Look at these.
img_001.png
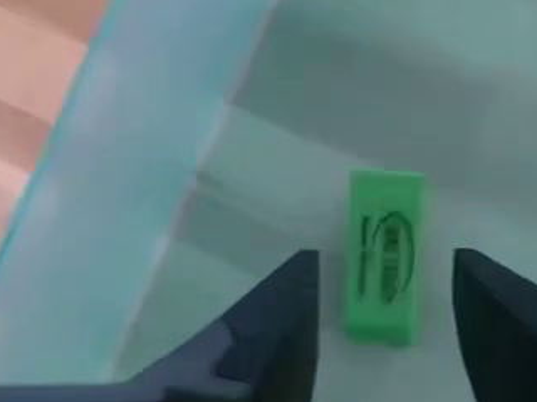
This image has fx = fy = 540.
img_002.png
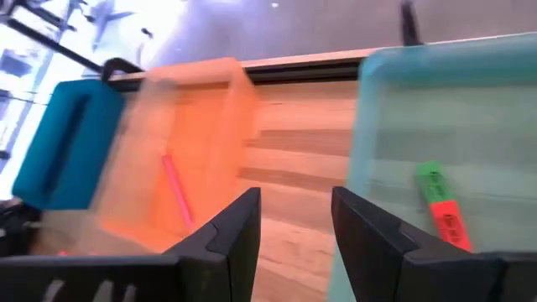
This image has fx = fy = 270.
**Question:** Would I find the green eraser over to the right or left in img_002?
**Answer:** right

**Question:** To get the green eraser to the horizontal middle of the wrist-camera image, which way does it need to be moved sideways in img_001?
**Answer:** left

